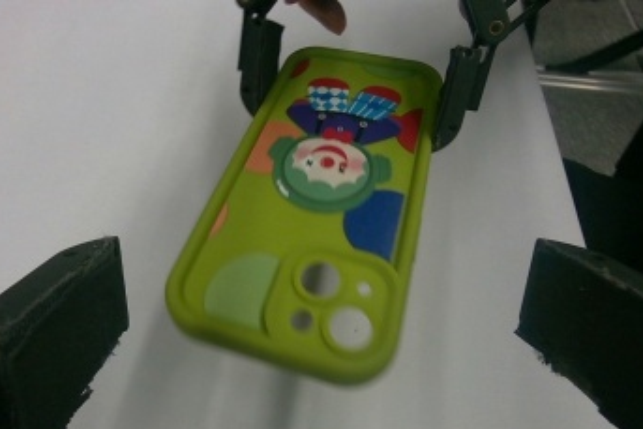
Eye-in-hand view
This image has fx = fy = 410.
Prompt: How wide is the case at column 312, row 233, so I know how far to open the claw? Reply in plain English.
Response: Looks like 73 millimetres.

